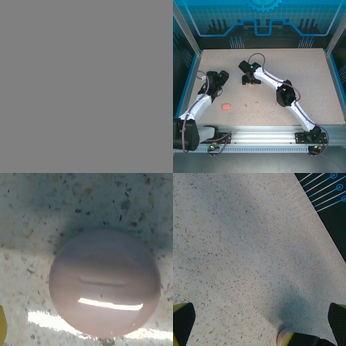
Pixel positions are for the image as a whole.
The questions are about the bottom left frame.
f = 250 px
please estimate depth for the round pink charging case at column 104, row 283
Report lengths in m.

Estimated at 0.111 m.

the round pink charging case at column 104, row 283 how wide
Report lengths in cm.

My estimate is 5.2 cm.

